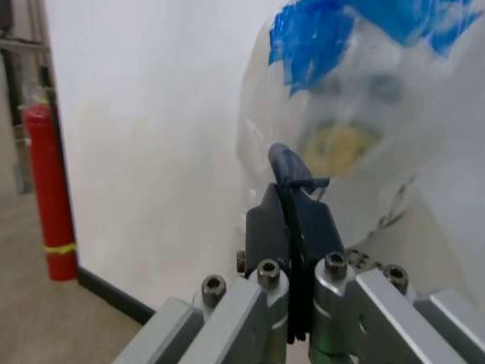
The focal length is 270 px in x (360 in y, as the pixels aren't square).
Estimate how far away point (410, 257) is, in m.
0.40
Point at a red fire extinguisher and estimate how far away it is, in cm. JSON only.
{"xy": [47, 156], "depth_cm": 80.2}
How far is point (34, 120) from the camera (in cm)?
78.1
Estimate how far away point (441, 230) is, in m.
0.37
